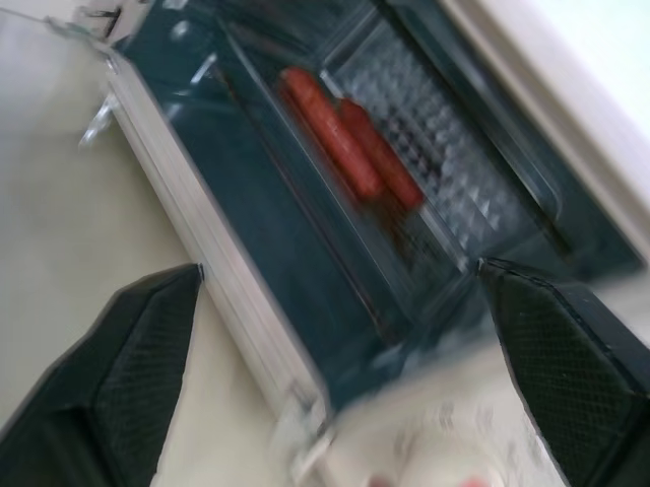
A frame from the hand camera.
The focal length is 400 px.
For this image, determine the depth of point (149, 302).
0.073 m
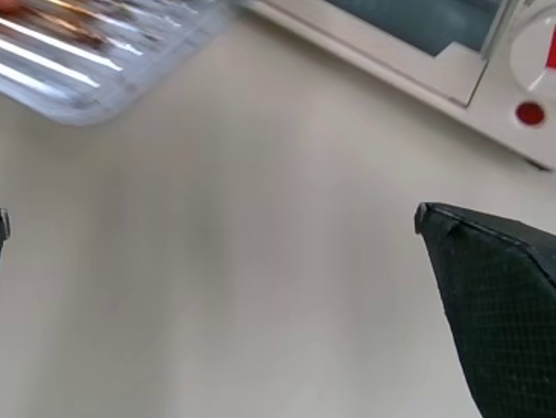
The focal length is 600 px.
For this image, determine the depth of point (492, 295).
0.087 m
